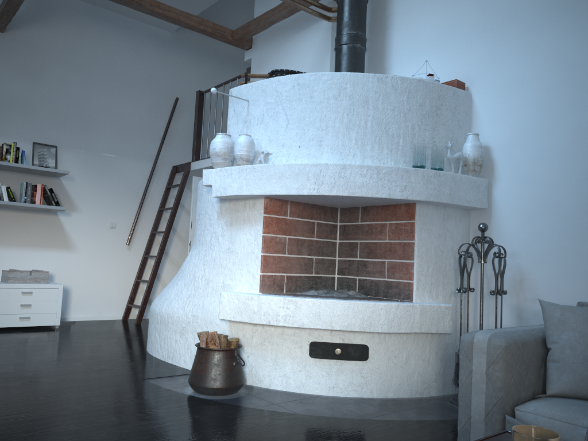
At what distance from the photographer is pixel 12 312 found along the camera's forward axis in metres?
5.61

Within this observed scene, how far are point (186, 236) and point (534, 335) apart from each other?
5859 mm

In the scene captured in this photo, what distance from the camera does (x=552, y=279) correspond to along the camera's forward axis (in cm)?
344

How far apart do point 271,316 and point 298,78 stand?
1.76m

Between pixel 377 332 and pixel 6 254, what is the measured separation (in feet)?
16.0

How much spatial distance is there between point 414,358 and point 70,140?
17.3 ft

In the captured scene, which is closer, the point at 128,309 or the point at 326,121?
the point at 326,121

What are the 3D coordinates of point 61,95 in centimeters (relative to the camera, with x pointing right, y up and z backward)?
(-302, 163, -660)

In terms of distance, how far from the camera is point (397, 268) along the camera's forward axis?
3.76 m

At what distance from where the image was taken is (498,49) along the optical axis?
3.90 meters

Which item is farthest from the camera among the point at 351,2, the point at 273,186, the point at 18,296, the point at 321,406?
the point at 18,296

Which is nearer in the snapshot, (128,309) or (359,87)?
(359,87)

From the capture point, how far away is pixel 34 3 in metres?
6.43

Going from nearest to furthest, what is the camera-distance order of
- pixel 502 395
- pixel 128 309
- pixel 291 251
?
pixel 502 395 < pixel 291 251 < pixel 128 309

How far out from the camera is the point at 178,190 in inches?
278

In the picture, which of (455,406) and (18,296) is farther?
(18,296)

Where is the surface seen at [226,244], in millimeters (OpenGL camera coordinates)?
(-532, -192, -4015)

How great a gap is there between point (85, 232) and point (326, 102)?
4.37 m

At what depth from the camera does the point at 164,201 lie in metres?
7.37

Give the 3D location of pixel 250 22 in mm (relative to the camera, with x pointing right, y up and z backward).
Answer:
(-491, 2249, -5773)

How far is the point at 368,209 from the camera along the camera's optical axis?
13.2ft

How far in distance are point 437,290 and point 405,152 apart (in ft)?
3.40

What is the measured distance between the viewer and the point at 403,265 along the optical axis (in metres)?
3.71
